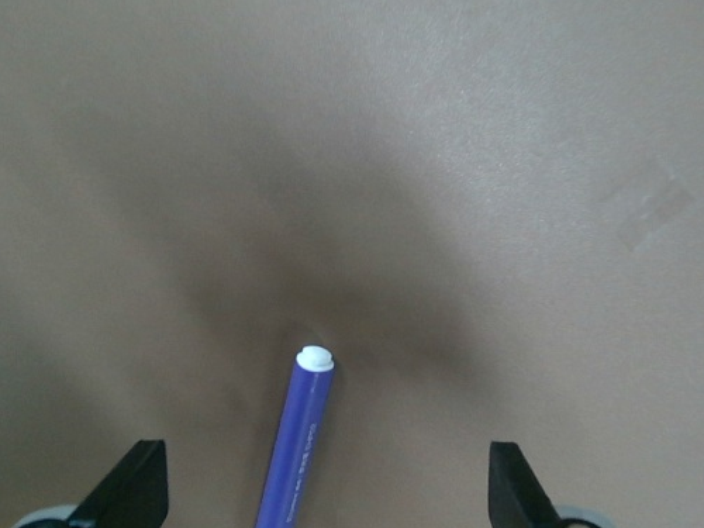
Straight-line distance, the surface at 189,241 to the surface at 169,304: 3 centimeters.
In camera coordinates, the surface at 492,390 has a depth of 22 centimeters.
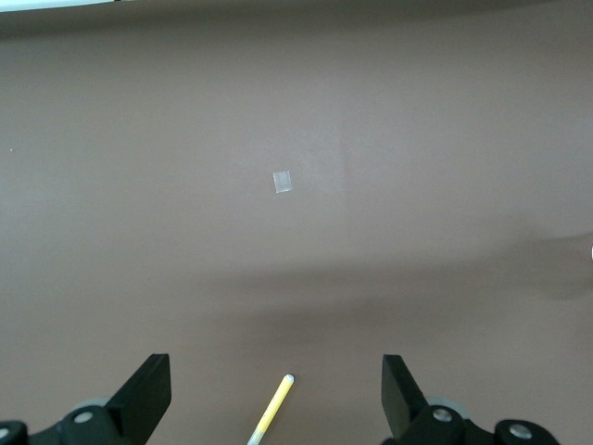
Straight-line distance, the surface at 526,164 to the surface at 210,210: 47 centimeters.
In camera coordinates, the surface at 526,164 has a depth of 51 centimeters.
